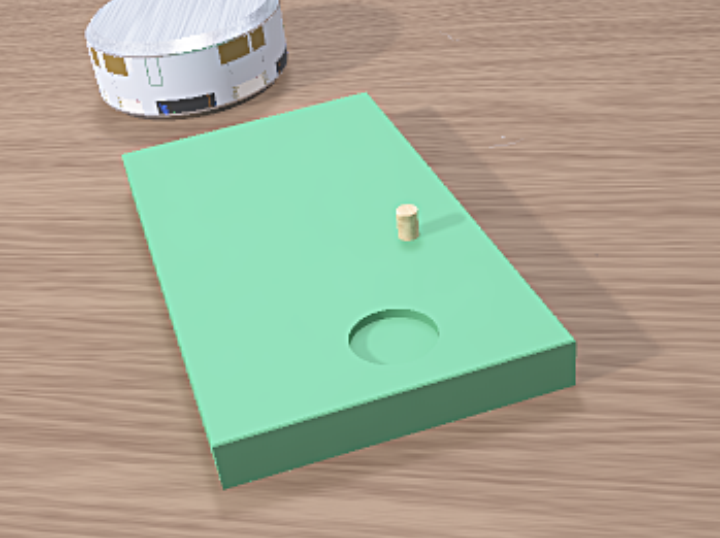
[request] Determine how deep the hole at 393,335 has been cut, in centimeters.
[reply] 0.3 centimetres
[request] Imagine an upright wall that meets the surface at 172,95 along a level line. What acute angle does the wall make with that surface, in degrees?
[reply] 0 deg
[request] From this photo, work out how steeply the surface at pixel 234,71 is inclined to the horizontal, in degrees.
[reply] 90 deg
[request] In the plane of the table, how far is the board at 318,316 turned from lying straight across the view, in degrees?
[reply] 72 deg
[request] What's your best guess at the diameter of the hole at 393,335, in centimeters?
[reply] 2.4 centimetres
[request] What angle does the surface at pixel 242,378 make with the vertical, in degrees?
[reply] 90 deg
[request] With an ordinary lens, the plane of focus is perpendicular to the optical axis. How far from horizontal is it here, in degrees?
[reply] 56 deg
